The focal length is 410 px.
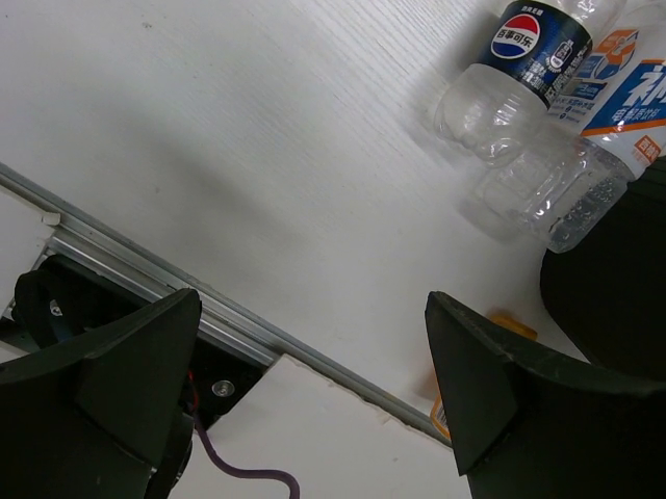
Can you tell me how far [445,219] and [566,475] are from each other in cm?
27.5

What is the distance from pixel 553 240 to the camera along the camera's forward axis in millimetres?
275

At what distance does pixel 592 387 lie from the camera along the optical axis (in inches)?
2.43

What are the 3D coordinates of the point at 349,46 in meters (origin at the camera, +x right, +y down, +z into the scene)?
(0.016, -0.135, 0.264)

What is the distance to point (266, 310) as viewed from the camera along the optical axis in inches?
13.72

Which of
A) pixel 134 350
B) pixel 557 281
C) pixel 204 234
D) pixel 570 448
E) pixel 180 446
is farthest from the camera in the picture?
pixel 557 281

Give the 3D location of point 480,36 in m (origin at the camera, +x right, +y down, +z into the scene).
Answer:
(0.104, -0.145, 0.270)

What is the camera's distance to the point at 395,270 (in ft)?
1.13

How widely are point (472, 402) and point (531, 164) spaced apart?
0.755ft

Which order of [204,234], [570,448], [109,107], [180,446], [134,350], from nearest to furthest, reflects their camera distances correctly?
[570,448], [134,350], [180,446], [109,107], [204,234]

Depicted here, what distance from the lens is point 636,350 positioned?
0.875ft

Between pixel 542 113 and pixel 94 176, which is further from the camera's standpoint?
pixel 94 176

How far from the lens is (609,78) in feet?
0.81

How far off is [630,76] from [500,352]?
9.57 inches

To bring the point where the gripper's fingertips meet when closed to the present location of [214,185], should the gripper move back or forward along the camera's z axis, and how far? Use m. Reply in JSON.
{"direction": "forward", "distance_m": 0.146}

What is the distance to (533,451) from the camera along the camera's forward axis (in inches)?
2.88

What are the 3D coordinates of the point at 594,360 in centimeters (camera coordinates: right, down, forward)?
(21.1, 8.4, 31.6)

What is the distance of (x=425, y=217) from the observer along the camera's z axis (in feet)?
1.07

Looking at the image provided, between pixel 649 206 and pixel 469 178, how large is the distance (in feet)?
0.40

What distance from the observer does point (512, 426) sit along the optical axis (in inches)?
3.21

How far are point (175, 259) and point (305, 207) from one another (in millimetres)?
109

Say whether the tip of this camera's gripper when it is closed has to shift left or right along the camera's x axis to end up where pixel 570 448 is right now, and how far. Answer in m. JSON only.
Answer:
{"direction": "right", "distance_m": 0.043}

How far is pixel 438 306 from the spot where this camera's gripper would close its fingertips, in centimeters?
4.5

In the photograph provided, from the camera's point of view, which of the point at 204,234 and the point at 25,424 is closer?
the point at 25,424

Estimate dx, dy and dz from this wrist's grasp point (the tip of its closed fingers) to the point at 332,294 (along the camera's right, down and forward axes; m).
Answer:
(0.012, 0.018, 0.199)

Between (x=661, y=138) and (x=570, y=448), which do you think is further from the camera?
(x=661, y=138)

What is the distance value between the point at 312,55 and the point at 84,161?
0.17 meters
